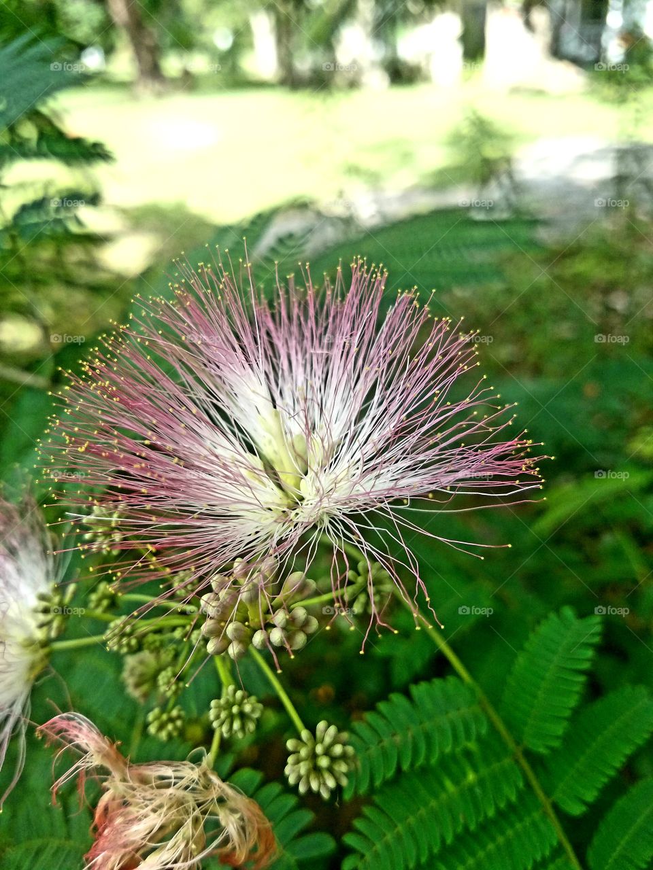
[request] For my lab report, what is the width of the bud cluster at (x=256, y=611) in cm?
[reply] 1 cm
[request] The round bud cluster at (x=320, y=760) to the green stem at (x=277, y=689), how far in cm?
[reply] 1 cm
